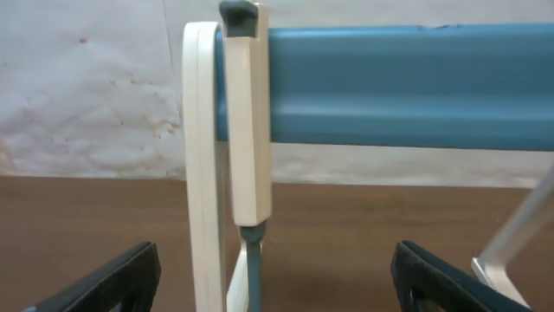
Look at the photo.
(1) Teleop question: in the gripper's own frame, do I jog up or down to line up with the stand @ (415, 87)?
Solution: Up
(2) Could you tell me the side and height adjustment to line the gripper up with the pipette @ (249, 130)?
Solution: Left by 0.6 inches; up by 0.6 inches
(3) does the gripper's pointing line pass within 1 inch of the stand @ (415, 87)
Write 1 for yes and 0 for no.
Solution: 0
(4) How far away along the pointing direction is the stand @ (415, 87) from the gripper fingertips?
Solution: Approximately 3.4 inches
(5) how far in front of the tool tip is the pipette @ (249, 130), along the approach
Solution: Approximately 2.7 inches
